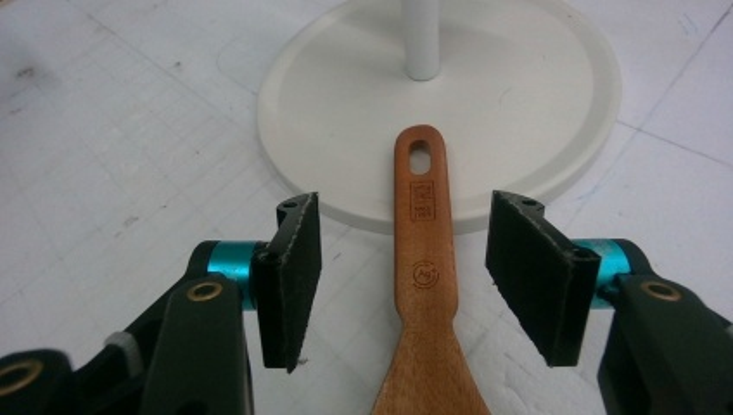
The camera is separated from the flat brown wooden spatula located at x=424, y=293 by 14 centimeters.
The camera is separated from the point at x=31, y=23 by 38 centimeters.
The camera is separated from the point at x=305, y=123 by 22 centimeters.
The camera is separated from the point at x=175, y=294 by 7 centimeters.
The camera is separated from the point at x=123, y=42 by 33 centimeters.
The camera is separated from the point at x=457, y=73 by 22 centimeters.
